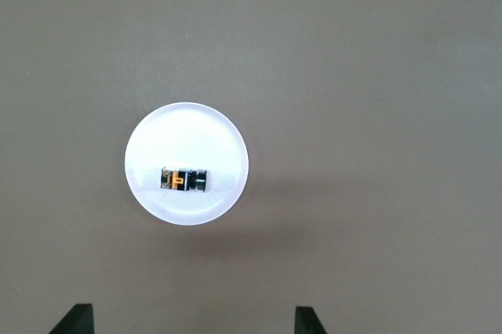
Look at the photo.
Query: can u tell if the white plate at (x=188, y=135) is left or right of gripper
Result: Going by the photo, left.
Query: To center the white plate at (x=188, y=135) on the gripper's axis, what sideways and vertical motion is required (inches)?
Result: Move the gripper 1.3 in to the left and 3.9 in up.
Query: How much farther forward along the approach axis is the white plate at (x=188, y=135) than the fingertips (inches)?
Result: Something like 14.7 in.
